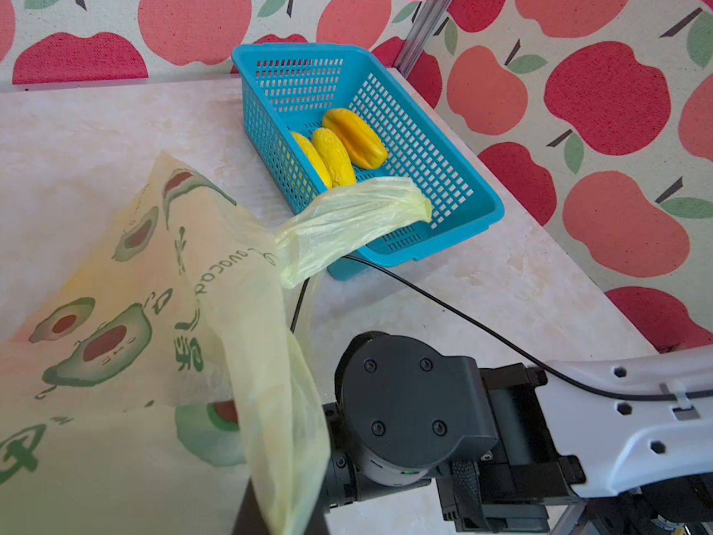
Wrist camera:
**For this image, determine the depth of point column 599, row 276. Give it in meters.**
Approximately 0.790 m.

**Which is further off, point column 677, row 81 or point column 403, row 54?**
point column 403, row 54

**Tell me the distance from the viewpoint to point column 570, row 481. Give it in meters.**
0.211 m, roughly.

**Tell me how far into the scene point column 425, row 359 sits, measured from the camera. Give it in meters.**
Point column 425, row 359 sits about 0.202 m away.

